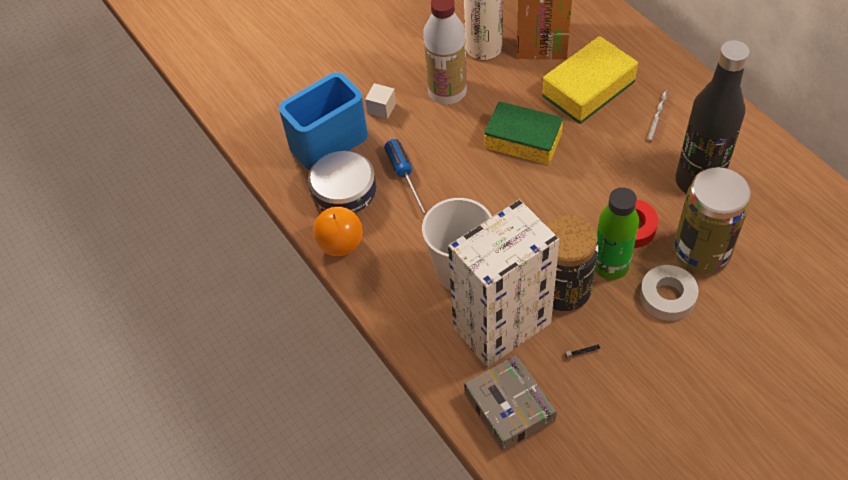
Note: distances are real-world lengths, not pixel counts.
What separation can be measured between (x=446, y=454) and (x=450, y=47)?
2.873ft

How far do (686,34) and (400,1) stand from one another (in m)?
0.497

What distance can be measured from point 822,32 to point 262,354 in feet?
3.921

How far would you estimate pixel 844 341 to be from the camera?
115.0cm

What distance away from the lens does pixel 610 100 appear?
136.9cm

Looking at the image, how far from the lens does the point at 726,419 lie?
1106mm

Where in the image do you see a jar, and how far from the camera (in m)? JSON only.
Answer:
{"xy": [574, 261], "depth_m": 1.101}

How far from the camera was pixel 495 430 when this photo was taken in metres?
1.086

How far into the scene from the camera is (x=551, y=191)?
1.292 m

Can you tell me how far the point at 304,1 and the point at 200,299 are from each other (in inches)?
32.09

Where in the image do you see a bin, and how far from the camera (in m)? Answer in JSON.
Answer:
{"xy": [330, 128], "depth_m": 1.291}

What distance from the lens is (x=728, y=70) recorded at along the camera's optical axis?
1105 mm

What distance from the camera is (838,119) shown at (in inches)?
57.85

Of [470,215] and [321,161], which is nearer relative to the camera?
[470,215]

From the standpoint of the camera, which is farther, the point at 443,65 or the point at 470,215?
the point at 443,65

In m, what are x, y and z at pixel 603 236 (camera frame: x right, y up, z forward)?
(0.205, 0.004, 1.152)

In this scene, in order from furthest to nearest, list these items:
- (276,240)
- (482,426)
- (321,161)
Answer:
(276,240), (321,161), (482,426)

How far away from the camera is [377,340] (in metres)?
1.185

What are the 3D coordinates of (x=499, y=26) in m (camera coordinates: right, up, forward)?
(0.104, 0.293, 1.382)
